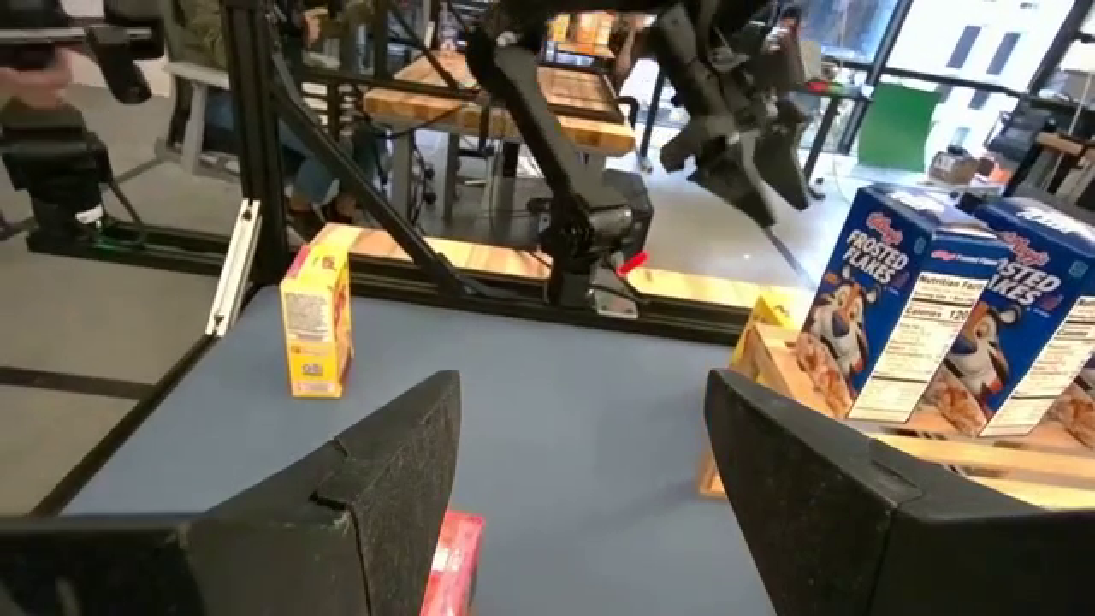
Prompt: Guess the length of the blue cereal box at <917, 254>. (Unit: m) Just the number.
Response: 0.127

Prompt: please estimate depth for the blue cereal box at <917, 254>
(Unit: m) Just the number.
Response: 0.277

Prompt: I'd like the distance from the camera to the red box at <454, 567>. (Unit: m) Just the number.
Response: 0.268

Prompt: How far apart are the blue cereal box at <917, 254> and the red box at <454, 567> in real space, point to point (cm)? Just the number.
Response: 27.8

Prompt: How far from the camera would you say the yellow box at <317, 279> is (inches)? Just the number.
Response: 18.1

